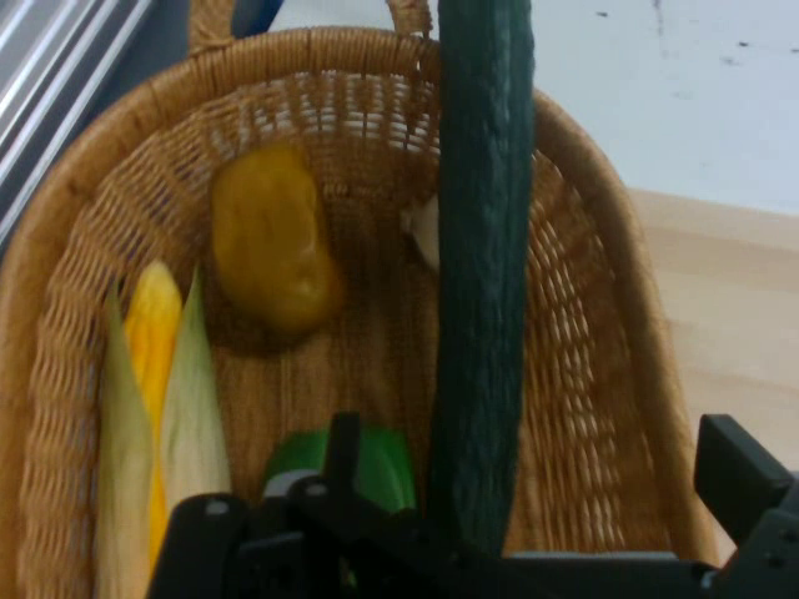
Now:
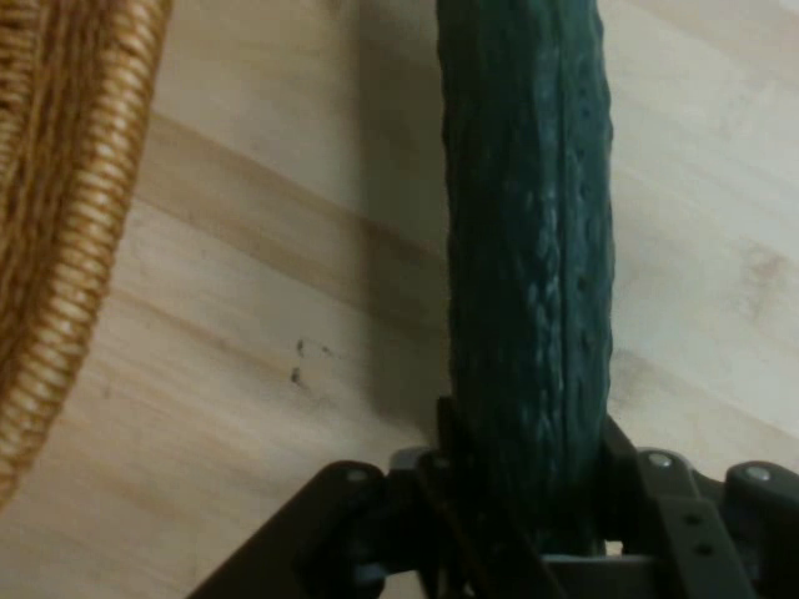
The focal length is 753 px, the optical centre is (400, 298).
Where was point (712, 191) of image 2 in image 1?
out of view
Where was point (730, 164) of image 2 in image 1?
out of view
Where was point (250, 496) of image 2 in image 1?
out of view
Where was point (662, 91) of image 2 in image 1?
out of view
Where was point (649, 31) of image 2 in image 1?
out of view
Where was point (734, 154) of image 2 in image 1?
out of view
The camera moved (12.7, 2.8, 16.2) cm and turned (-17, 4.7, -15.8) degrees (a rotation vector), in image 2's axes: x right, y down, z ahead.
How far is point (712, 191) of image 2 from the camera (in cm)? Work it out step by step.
In image 1: out of view, so can't triangulate
Depth by eye ≈ 20.8 cm
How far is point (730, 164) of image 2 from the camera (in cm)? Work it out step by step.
In image 1: out of view, so can't triangulate
Depth by eye ≈ 20.8 cm
